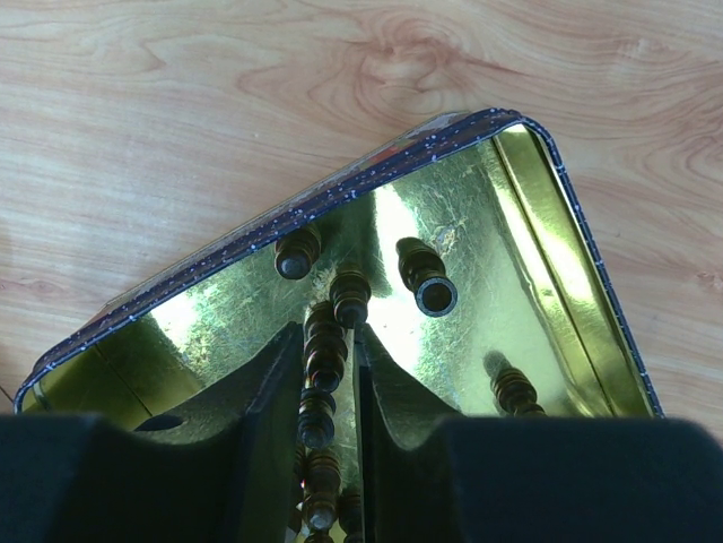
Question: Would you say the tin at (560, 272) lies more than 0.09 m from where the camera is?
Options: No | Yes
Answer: Yes

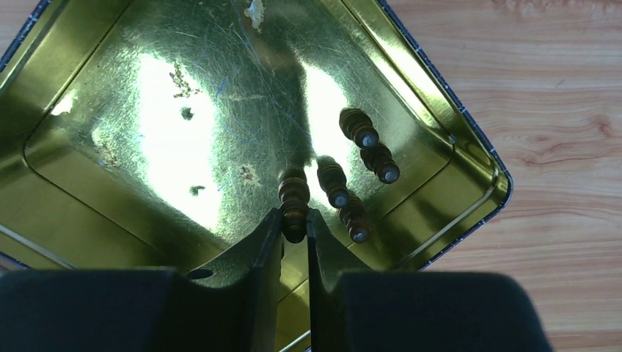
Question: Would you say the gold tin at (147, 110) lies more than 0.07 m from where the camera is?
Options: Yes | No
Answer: Yes

